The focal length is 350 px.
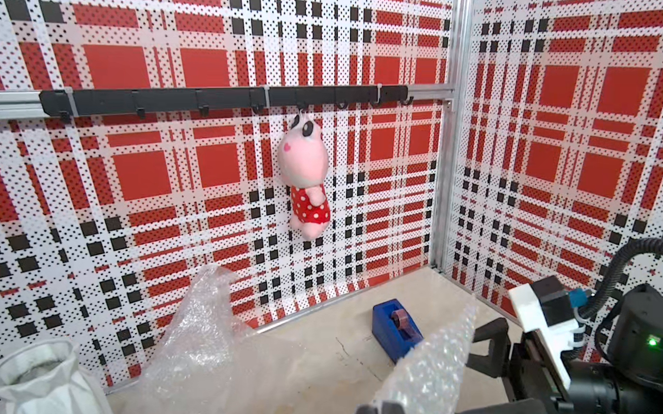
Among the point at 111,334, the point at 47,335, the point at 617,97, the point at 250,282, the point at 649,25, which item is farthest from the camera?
the point at 250,282

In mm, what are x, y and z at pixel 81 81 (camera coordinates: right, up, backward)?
(-330, 156, -526)

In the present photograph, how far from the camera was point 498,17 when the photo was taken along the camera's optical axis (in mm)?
735

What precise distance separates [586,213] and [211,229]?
2.407 ft

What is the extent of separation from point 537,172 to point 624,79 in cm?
21.8

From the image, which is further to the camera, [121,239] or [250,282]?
[250,282]

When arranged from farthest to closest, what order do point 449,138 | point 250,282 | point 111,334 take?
point 449,138 → point 250,282 → point 111,334

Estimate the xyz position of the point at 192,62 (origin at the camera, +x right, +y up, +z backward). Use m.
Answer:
(-0.208, 0.206, -0.580)

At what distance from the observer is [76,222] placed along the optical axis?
0.579 m

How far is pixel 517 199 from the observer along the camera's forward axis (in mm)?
760

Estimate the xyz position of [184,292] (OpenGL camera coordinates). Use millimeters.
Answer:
(-276, -157, -704)

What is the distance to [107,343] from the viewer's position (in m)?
0.663

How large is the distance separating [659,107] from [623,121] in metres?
0.054

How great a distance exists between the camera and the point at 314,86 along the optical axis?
27.16 inches

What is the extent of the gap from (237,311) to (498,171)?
66.9cm

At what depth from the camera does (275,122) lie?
0.680 metres

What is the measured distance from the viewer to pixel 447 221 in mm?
963

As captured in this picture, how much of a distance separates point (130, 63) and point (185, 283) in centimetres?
36.2

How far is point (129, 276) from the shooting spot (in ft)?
2.117

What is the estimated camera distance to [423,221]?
966 millimetres

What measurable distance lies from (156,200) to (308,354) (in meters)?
0.378

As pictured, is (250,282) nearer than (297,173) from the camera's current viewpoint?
No

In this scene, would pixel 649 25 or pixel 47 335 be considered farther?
pixel 47 335
